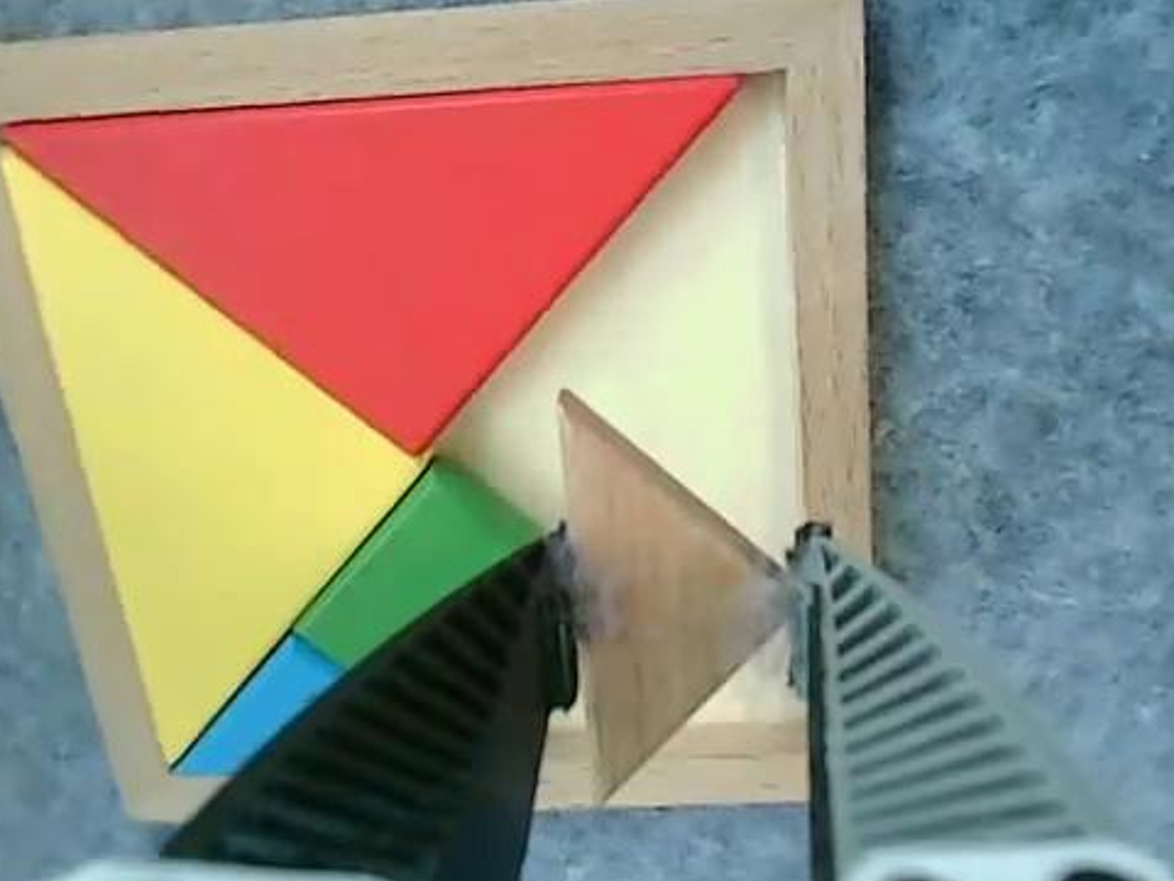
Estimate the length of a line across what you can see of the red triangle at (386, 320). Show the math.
Real size ≈ 4.7 cm
Edge pixels: (371, 101), (395, 442)
Size in pixels = √((395 − 371)² + (442 − 101)²) = 342 px
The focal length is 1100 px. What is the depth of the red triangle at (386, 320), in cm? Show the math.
Distance from the camera = focal length × real size / size in pixels = 1100 × 4.7 / 342 = 15.1 cm
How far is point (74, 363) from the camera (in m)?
0.157
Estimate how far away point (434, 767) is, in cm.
8.8
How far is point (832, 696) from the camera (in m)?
0.096
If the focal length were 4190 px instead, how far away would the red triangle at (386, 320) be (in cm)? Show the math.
Distance from the camera = focal length × real size / size in pixels = 4190 × 4.7 / 342 = 57.6 cm
